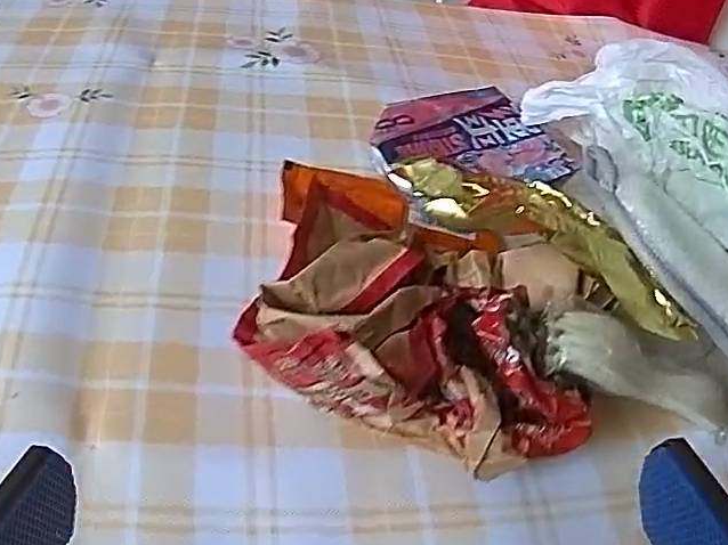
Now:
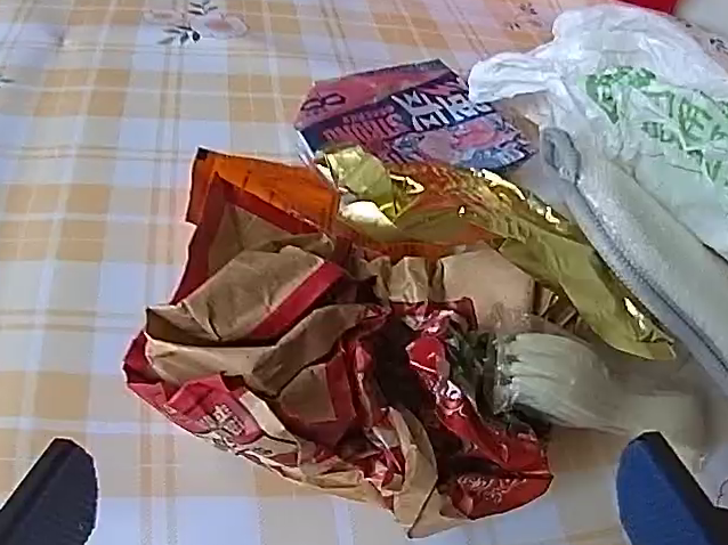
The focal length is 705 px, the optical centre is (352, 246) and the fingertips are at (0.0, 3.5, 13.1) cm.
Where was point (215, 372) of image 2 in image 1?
[325, 329]
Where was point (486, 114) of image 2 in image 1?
[536, 135]
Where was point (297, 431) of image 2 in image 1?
[393, 375]
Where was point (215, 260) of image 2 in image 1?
[314, 247]
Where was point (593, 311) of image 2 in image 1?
[628, 297]
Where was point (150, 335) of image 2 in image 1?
[262, 306]
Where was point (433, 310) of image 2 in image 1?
[494, 294]
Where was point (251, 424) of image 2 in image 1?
[354, 370]
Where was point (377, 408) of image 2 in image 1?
[451, 366]
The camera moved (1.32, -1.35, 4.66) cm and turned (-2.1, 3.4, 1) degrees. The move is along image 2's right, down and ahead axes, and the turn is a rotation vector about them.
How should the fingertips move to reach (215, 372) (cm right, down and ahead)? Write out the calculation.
Match in image 1: (325, 329)
Lens distortion: small
Corrected for the turn = (325, 329) rotated by (2.1, -3.4, -1) degrees = (284, 304)
Shift in x = 284 − 215 = 69 px
Pixels from centre = 284 − 352 = -68 px
Depth = (focal length × move right − pixels from centre × move ahead) ÷ shift = (705 × 1.32 − (-68) × 4.66) ÷ 69 = (930.6 − (-316.88)) ÷ 69 = 1247.48 ÷ 69 = 18.1 cm
Right of the camera = (x − centre x) × depth ÷ focal length = (215 − 352) × 18.1 ÷ 705 = -3.5 cm
Down from the camera = (y − centre y) × depth ÷ focal length = (372 − 246) × 18.1 ÷ 705 = 3.2 cm
From the fingertips = (right, down, depth) − fingertips = (-3.5, 3.2, 18.1) − (0.0, 3.5, 13.1) = (-3.5, -0.3, 5.0) cm
If I closed now, would that point be between the fingertips? no
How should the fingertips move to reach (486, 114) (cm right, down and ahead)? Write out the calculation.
Match in image 1: (536, 135)
Lens distortion: small
Corrected for the turn = (536, 135) rotated by (2.1, -3.4, -1) degrees = (491, 107)
Shift in y = 107 − 114 = -7 px, too small to triangulate
Depth ≈ 36.4 cm
Right of the camera ≈ 7.1 cm
Down from the camera ≈ -7.0 cm
From the fingertips = (right, down, depth) − fingertips = (7.1, -7.0, 36.4) − (0.0, 3.5, 13.1) = (7.1, -10.5, 23.3) cm
If I closed now, would that point be between the fingertips? no
